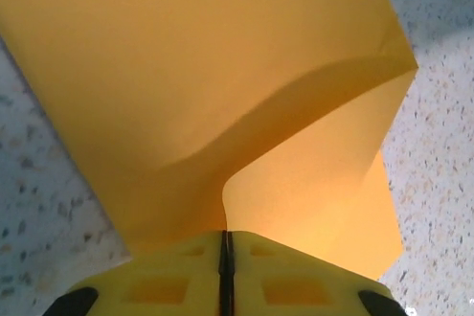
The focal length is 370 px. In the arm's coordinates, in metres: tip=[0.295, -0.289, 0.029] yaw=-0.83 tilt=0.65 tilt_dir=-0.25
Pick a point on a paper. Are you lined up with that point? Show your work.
Paper: pixel (182, 23)
Where the gripper would land if lowered straight down: (199, 228)
Offset right in the picture ≈ -0.005 m
Offset up in the picture ≈ 0.056 m
Picture right, in the arm's axes = (cos(yaw), sin(yaw)) = (cos(-0.83), sin(-0.83)) = (0.675, -0.738)
Picture up, in the arm's axes = (-sin(yaw), cos(yaw)) = (0.738, 0.675)
Move = offset right · picture right + offset up · picture up = -0.005 · (0.675, -0.738) + 0.056 · (0.738, 0.675) = (0.038, 0.041) m
Goal = tip + move = (0.295, -0.289) + (0.038, 0.041) = (0.333, -0.248) m
Distance to move = √(0.038² + 0.041²) = 0.056 m
Lined up (within 0.02 m)? 0.056 ≥ 0.02, so no
